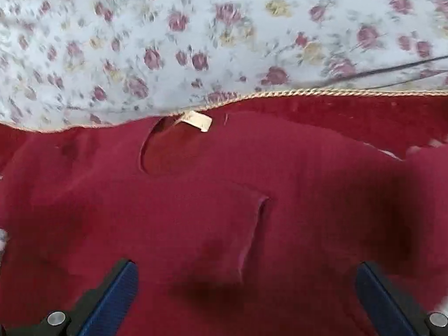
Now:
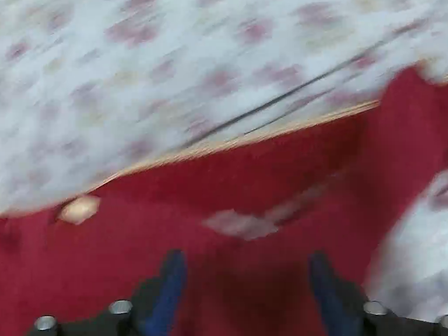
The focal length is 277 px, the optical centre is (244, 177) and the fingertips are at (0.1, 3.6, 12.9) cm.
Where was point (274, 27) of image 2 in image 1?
[414, 6]
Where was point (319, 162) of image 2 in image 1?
[442, 123]
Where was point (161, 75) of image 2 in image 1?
[312, 16]
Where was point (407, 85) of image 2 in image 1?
out of view
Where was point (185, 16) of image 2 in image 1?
out of view
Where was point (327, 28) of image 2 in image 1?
out of view
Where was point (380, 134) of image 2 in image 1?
out of view
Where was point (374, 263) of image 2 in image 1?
out of view
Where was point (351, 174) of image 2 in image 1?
out of view
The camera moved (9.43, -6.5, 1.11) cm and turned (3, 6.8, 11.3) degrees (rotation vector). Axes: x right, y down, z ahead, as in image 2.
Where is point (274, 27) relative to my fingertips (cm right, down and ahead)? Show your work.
In image 1: (414, 6)
Lens distortion: too large to triangulate
Estimated depth ≈ 24.1 cm
Right of the camera ≈ 2.9 cm
Down from the camera ≈ -14.7 cm
From the fingertips = (right, down, depth) − fingertips = (2.9, -14.7, 24.1) − (0.1, 3.6, 12.9) = (2.8, -18.3, 11.2) cm
Between the fingers? no
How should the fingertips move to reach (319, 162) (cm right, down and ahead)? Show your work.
In image 1: (442, 123)
Lens distortion: too large to triangulate
Estimated depth ≈ 25.6 cm
Right of the camera ≈ 7.1 cm
Down from the camera ≈ -1.4 cm
From the fingertips = (right, down, depth) − fingertips = (7.1, -1.4, 25.6) − (0.1, 3.6, 12.9) = (7.0, -5.0, 12.7) cm
Between the fingers? no
